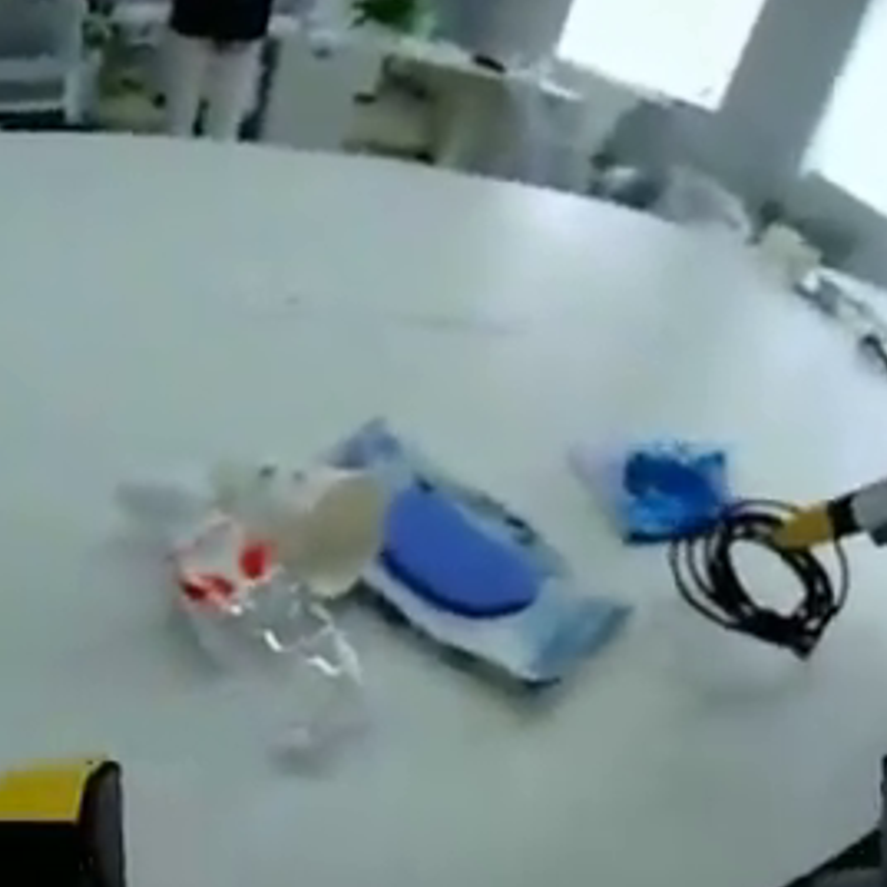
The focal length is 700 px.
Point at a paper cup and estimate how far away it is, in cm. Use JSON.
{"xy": [319, 514], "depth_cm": 33.9}
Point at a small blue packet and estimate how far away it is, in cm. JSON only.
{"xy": [656, 488], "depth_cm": 55.1}
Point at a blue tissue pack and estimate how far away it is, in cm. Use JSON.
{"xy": [465, 570], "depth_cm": 41.8}
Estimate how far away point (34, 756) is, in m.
0.250
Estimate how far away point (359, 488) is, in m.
0.360
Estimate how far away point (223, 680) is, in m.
0.321
